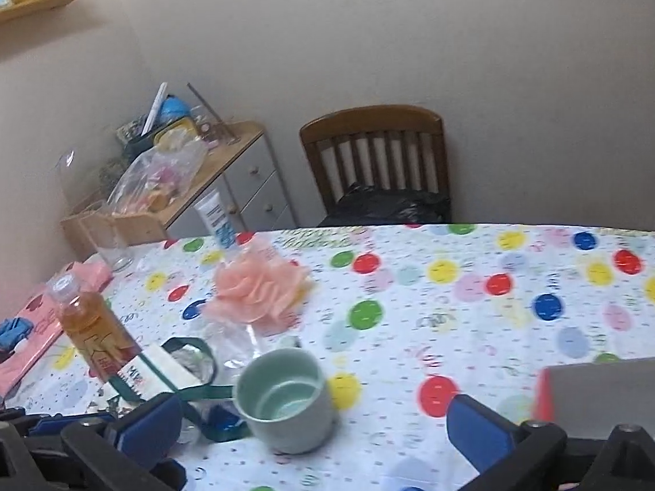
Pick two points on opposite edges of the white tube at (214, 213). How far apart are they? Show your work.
Physical size ≈ 9.6 cm
Opposite edges: (204, 196), (233, 245)
Apparent size = √((233 − 204)² + (245 − 196)²) = 57 px
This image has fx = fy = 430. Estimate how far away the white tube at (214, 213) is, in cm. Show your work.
Distance from the camera = focal length × physical size ÷ apparent size = 430 × 9.6 ÷ 57 = 72.4 cm
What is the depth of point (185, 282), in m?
0.718
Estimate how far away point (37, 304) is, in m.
0.834
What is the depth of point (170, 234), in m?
0.903
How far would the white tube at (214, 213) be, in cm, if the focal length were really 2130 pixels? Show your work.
Distance from the camera = focal length × physical size ÷ apparent size = 2130 × 9.6 ÷ 57 = 358.7 cm
